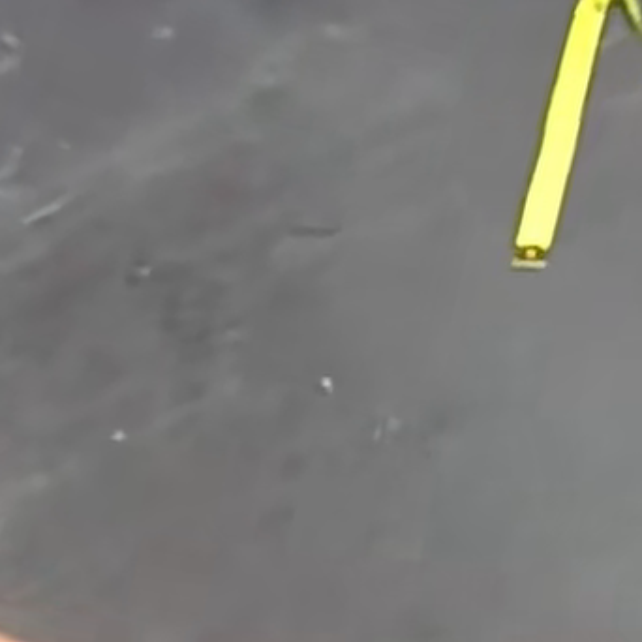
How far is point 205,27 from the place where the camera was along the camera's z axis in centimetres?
67.0

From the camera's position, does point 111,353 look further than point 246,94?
No

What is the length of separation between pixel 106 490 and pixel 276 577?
7.5cm

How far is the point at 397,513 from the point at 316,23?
0.856 ft

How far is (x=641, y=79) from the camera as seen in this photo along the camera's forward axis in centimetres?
60.1

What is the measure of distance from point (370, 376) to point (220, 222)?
0.353 ft

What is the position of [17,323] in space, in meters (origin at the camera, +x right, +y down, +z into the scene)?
(-0.116, 0.002, 0.572)

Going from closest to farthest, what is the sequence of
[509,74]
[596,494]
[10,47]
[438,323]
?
[596,494] → [438,323] → [509,74] → [10,47]

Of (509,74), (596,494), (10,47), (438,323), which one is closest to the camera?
(596,494)

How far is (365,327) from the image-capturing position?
1.740 feet

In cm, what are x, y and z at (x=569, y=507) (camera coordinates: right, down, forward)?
(7.9, 5.9, 45.7)

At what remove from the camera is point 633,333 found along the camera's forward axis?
1.656ft

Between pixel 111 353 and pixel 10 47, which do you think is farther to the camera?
pixel 10 47

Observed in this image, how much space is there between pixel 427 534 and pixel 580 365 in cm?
8.5

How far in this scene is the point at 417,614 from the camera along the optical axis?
43.7 cm

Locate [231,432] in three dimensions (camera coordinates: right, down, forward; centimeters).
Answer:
(-3.0, 3.8, 49.3)

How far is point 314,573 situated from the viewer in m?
0.455

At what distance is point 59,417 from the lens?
531mm

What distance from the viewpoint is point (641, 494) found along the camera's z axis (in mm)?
455

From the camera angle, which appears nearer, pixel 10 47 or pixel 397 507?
pixel 397 507

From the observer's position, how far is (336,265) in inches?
21.92

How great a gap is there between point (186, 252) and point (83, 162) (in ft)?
0.277

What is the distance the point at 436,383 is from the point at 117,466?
0.113 meters
